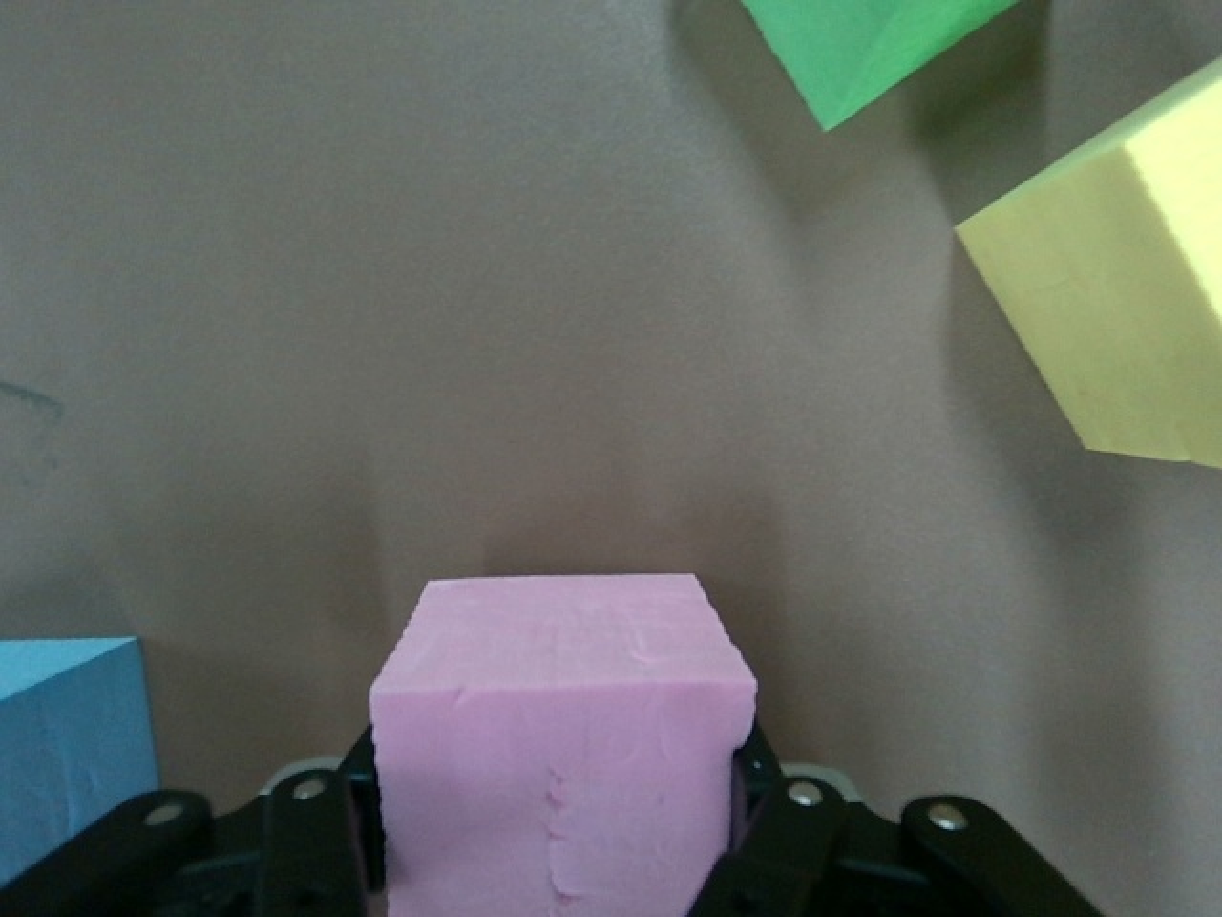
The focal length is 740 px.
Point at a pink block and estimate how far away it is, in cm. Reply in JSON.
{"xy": [562, 717], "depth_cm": 11.5}
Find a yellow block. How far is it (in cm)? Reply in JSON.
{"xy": [1096, 256], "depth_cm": 12.6}
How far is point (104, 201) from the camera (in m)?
0.177
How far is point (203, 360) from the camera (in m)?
0.179
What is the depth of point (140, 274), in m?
0.178
